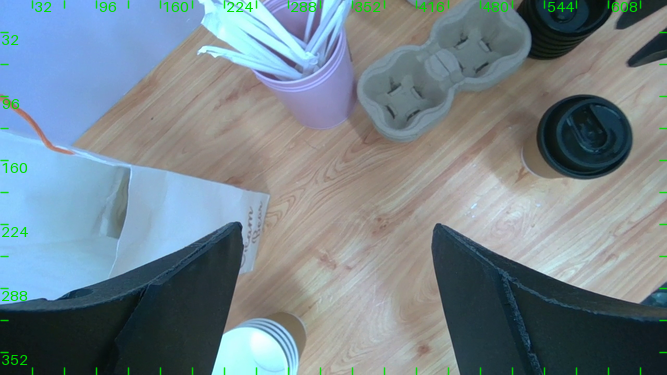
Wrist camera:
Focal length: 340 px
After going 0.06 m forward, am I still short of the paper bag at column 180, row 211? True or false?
true
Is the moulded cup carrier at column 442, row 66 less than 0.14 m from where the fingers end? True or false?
false
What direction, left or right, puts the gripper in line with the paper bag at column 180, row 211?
left
